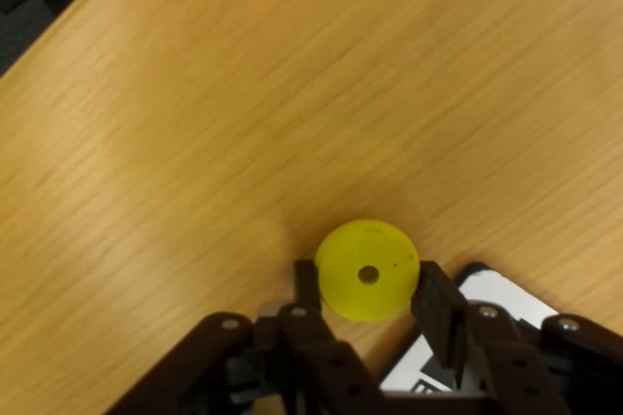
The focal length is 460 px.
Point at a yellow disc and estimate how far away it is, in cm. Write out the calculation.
Pixel: (366, 257)
Edges: (360, 220), (376, 319)
Size in pixels = √((376 − 360)² + (319 − 220)²) = 100 px
Physical size ≈ 3.6 cm
Depth = focal length × physical size / size in pixels = 460 × 3.6 / 100 = 16.6 cm
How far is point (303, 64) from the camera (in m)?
0.149
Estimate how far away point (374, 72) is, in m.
0.151
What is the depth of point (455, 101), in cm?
15.5
